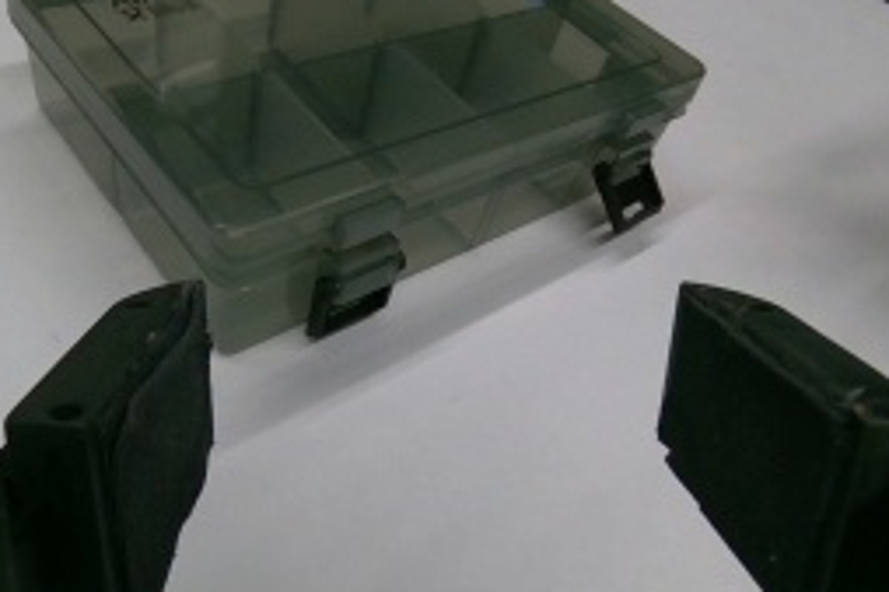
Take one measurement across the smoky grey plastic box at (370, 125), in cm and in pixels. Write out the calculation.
Real span ≈ 20.5 cm
Edges: (85, 162), (693, 85)
Span in the image = √((693 - 85)² + (162 - 85)²) = 613 px
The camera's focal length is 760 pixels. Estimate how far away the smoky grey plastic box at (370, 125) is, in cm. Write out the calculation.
Distance = focal length × real span / span in the image = 760 × 20.5 / 613 = 25.4 cm
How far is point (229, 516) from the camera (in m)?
0.183
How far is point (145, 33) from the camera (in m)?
0.225
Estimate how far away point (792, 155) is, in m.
0.347
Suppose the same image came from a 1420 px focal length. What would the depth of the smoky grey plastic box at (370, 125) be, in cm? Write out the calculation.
Distance = focal length × real span / span in the image = 1420 × 20.5 / 613 = 47.5 cm
